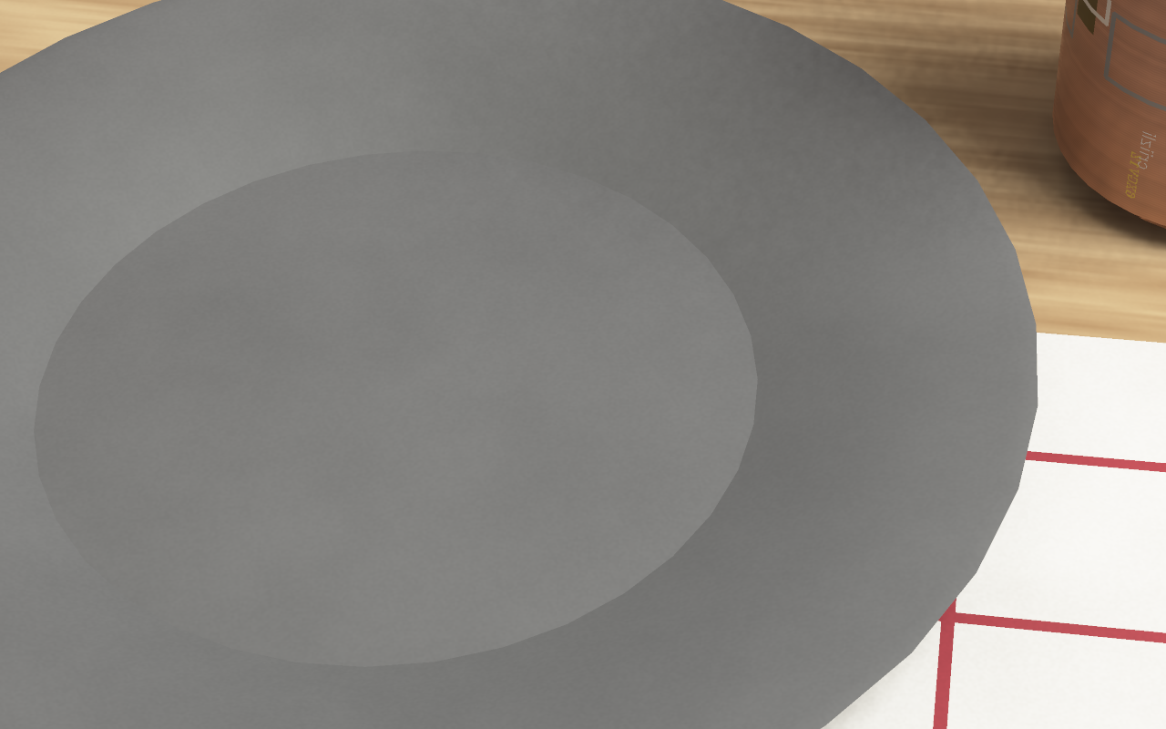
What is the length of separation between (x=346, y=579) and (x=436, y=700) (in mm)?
33

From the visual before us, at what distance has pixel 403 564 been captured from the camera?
1.366 ft

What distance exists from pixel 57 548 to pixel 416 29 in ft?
0.460

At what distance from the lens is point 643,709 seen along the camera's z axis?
38.3cm

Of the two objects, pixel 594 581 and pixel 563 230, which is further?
pixel 563 230

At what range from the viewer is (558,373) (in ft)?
1.466

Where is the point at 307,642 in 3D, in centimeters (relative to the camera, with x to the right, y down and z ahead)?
(-4.4, 4.5, 40.5)

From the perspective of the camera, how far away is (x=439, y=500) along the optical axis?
0.426 m

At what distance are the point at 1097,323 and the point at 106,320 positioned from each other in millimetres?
180

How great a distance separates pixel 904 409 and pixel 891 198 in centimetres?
5.2

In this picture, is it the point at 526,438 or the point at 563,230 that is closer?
the point at 526,438

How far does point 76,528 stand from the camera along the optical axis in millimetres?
425

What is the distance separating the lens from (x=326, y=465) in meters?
0.433

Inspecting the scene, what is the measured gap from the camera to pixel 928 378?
1.410 ft

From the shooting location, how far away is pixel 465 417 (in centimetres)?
44.0

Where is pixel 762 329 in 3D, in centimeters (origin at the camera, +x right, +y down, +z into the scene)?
(3.2, -0.6, 45.2)

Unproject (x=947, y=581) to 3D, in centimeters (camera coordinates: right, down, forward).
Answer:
(5.7, 3.4, 39.3)

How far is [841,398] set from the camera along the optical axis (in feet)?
1.418

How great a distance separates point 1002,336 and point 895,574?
0.185ft

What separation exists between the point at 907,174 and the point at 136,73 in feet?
0.501
